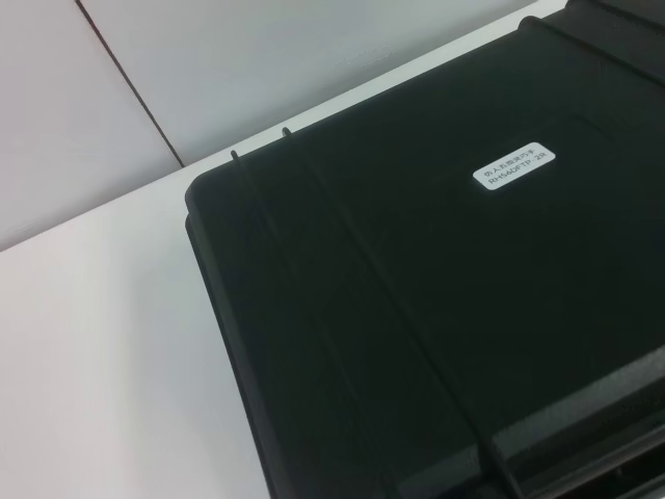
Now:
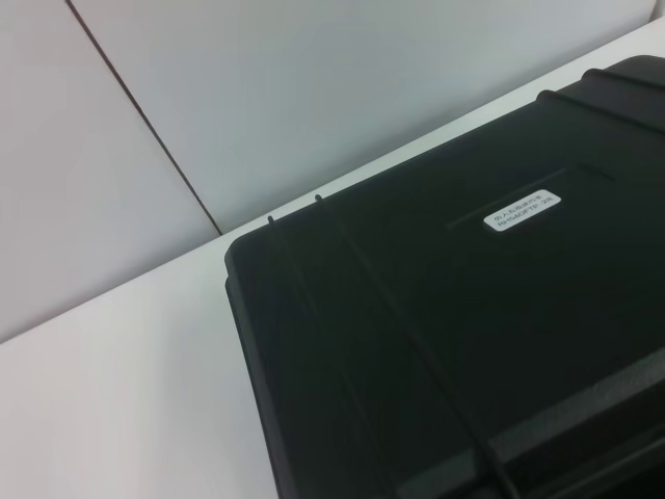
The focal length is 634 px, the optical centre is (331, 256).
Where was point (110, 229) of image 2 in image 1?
[61, 155]
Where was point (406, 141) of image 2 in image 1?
[378, 74]
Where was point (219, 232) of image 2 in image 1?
[181, 163]
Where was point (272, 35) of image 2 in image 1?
out of view
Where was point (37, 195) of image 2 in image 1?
out of view
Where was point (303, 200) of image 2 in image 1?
[270, 133]
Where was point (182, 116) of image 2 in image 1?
[138, 32]
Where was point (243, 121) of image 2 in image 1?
[205, 41]
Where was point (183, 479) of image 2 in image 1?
[139, 415]
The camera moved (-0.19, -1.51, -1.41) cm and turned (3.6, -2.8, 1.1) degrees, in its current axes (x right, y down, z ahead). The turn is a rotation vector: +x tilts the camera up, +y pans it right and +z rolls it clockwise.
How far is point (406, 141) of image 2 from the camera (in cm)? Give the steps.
Same point in image 1: (378, 74)
Lens distortion: small
With the camera's turn undone = (378, 74) rotated by (-3.6, 2.8, -1.1) degrees = (405, 115)
Disparity in y = 115 - 141 = -26 px
Pixels from centre = 115 - 256 = -141 px
Depth = (focal length · move down - pixels from centre · move ahead) / disparity = (634 · (-1.51) - (-141) · (-1.41)) / (-26) = (-957.34 - 198.81) / (-26) = -1156.15 / (-26) = 44.5 cm
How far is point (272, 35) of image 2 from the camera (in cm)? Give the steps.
Same point in image 1: out of view, so can't triangulate
Depth by eye ≈ 35.4 cm
